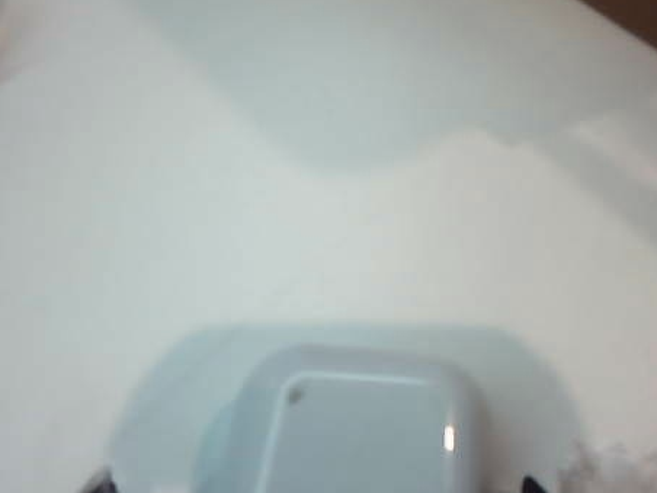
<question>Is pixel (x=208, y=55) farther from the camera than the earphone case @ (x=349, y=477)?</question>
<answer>Yes</answer>
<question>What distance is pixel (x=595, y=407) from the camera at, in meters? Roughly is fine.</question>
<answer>~0.12 m</answer>
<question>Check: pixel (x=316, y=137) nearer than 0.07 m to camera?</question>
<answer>No</answer>
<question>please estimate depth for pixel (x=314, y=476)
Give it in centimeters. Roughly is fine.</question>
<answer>~10 cm</answer>
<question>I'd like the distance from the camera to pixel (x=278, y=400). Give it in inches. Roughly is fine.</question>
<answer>~4 in</answer>
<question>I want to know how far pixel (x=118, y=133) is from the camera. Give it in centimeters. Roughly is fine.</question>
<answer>~16 cm</answer>
